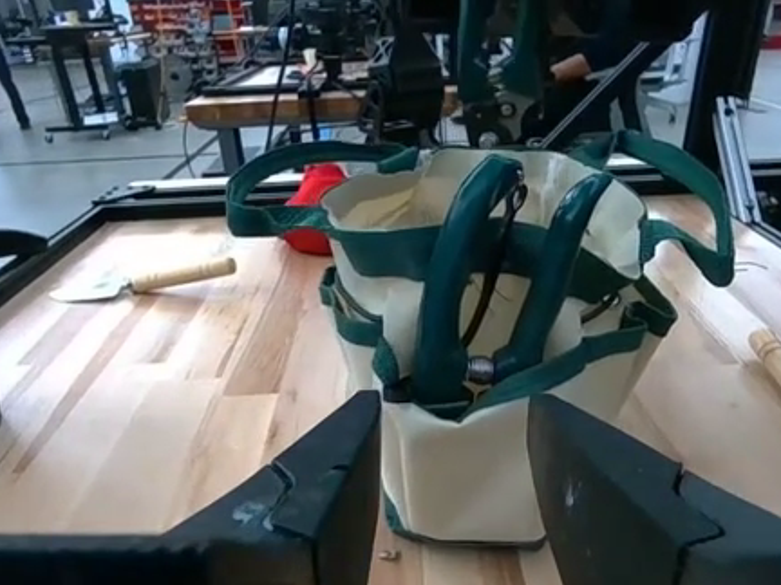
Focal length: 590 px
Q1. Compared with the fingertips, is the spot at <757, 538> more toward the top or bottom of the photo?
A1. bottom

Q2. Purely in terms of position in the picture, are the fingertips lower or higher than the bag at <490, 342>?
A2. lower

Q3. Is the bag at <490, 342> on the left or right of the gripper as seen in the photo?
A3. right

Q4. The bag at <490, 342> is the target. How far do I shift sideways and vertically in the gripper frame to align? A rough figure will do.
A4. right 1 in, down 1 in

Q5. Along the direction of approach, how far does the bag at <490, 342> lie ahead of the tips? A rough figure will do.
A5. approximately 4 in

